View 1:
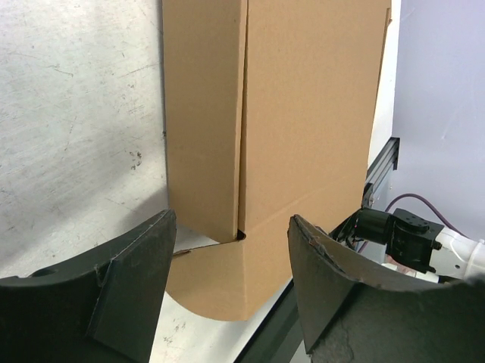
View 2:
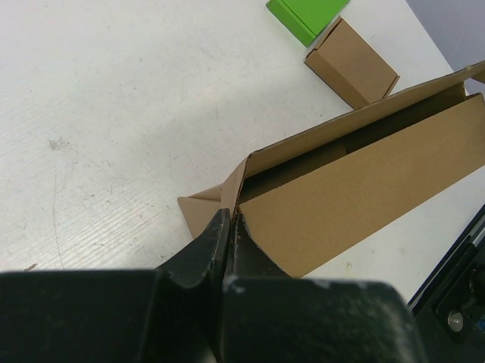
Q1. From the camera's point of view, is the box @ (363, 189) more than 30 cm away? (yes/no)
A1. no

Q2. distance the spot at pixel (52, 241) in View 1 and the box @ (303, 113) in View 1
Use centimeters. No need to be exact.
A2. 18 cm

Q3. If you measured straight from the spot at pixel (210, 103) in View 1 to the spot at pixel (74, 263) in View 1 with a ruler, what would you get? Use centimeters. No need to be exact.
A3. 11 cm

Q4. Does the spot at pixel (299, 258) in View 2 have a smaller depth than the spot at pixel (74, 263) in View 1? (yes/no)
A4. no

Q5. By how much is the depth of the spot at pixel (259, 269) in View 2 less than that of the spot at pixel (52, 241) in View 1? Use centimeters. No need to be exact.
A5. 8 cm

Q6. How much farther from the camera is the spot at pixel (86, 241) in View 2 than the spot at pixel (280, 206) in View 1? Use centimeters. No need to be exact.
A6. 10 cm

